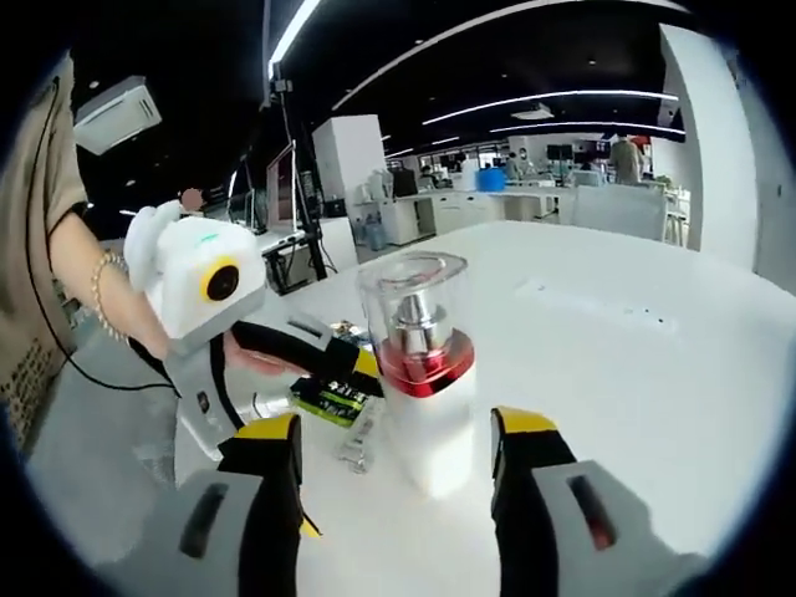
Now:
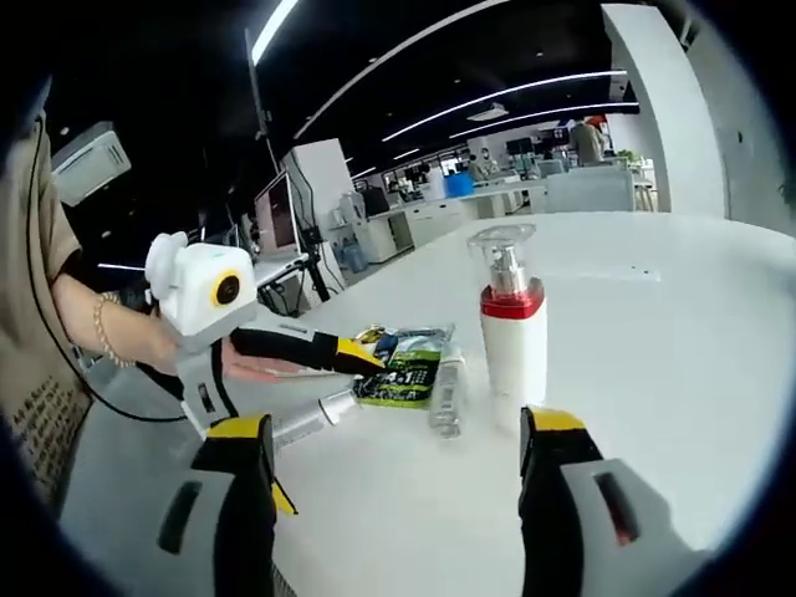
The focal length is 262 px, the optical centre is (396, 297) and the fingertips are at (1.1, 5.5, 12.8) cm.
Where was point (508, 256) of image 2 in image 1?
[416, 305]
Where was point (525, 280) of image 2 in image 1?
[441, 337]
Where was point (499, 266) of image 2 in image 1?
[401, 319]
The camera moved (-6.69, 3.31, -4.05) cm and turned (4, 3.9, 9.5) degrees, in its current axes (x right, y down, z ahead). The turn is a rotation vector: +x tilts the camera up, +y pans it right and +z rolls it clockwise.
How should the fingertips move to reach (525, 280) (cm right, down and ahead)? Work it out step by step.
In image 1: (441, 337)
Lens distortion: too large to triangulate
Depth by eye ≈ 14.1 cm
Right of the camera ≈ 7.6 cm
Down from the camera ≈ -1.0 cm
From the fingertips = (right, down, depth) − fingertips = (7.6, -1.0, 14.1) − (1.1, 5.5, 12.8) = (6.5, -6.5, 1.3) cm
Is that point where the fingertips would close? no
